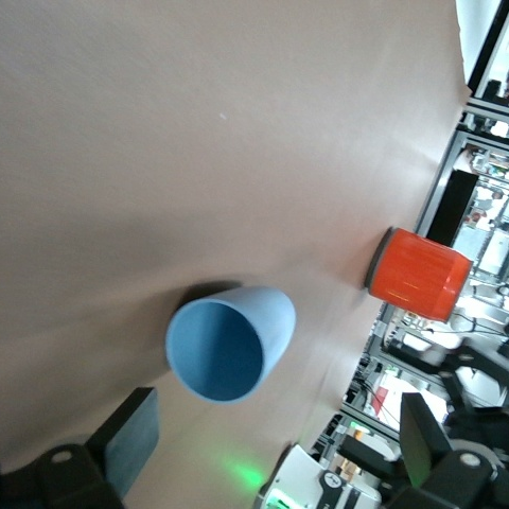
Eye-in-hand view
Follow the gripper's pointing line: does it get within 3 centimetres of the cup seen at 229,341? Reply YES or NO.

NO.

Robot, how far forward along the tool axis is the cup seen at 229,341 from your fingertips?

~7.6 inches.

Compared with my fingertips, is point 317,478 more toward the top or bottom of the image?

Bottom.

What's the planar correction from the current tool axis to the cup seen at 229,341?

2.2 inches left, 1.1 inches down.

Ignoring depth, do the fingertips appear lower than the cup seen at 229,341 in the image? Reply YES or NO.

YES.

